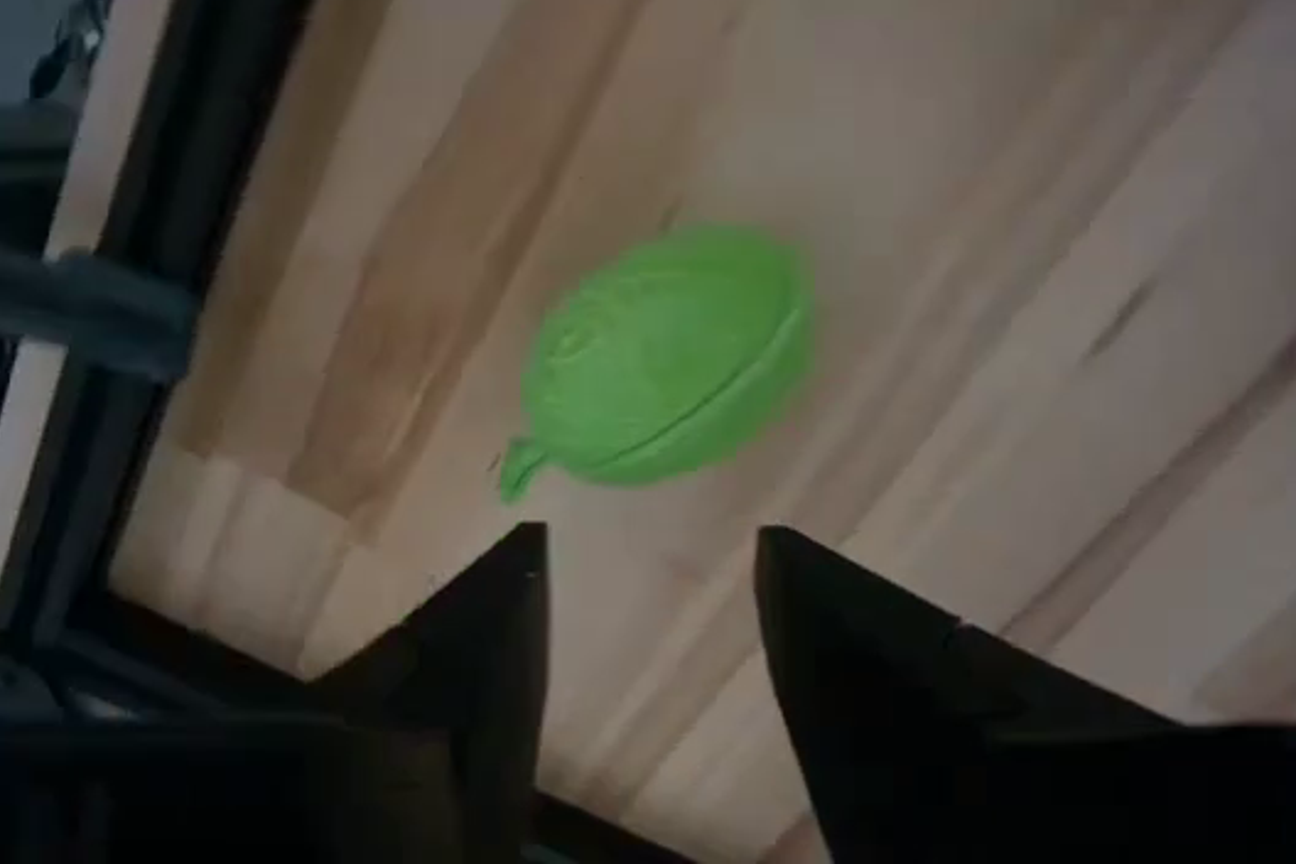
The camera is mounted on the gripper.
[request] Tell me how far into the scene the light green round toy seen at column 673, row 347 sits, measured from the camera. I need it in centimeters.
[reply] 16.2
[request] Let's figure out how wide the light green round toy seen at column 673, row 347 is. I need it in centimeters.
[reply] 6.3
